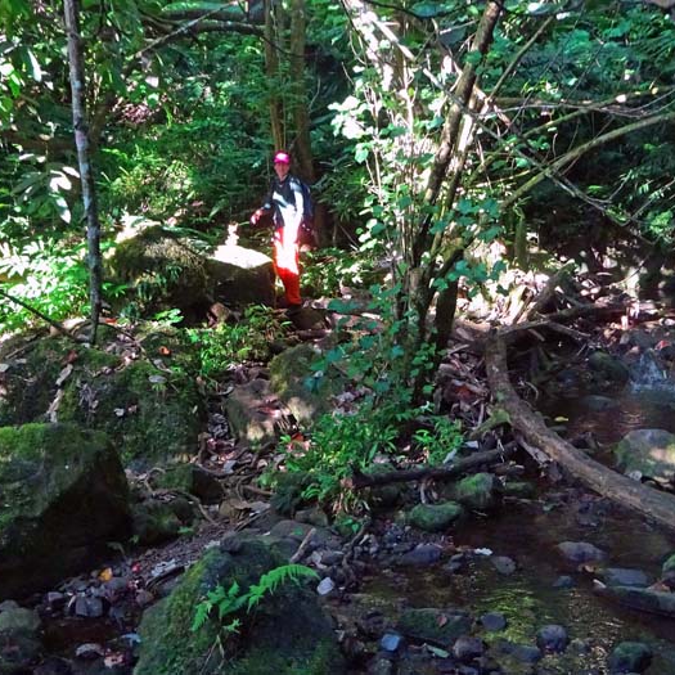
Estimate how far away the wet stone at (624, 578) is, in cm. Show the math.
Endpoints: (599, 575), (650, 578)
Actual span ≈ 30.8 cm
Apparent span = sqrt((650 - 599)^2 + (578 - 575)^2) = 51 px
Focal length ≈ 750 px
Depth = focal length * actual span / apparent span = 750 * 30.8 / 51 = 452.9 cm
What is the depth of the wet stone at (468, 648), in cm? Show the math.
Endpoints: (452, 648), (484, 648)
Actual span ≈ 16.5 cm
Apparent span = 484 - 452 = 32 px
Depth = focal length * actual span / apparent span = 750 * 16.5 / 32 = 386.7 cm
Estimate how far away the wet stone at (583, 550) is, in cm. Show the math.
Endpoints: (557, 550), (604, 553)
Actual span ≈ 30.4 cm
Apparent span = sqrt((604 - 557)^2 + (553 - 550)^2) = 47 px
Depth = focal length * actual span / apparent span = 750 * 30.4 / 47 = 485.1 cm
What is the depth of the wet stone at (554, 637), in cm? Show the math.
Endpoints: (536, 637), (568, 637)
Actual span ≈ 16.9 cm
Apparent span = 568 - 536 = 32 px
Depth = focal length * actual span / apparent span = 750 * 16.9 / 32 = 396.1 cm
